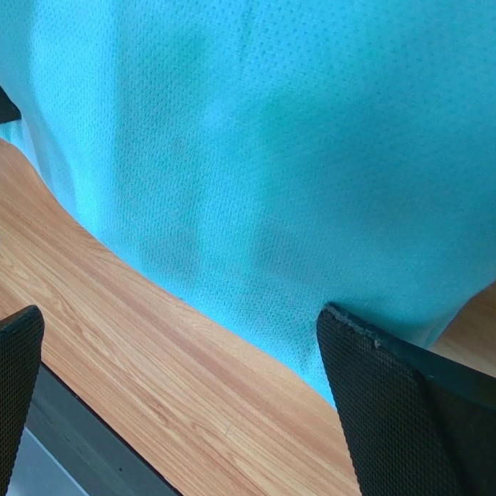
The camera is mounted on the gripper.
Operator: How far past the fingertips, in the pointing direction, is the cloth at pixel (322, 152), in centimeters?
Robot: 1.0 cm
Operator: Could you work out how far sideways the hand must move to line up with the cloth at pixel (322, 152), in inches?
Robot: right 1.3 in
